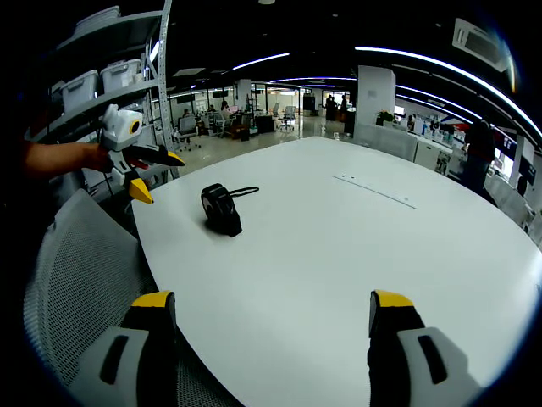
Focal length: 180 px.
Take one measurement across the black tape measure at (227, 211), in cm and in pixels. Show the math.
Actual size ≈ 8.5 cm
Opposite edges: (225, 233), (230, 191)
Size in pixels = √((230 - 225)² + (233 - 191)²) = 42 px
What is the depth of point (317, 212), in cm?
40.4
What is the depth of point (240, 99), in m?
5.123
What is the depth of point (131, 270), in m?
0.246
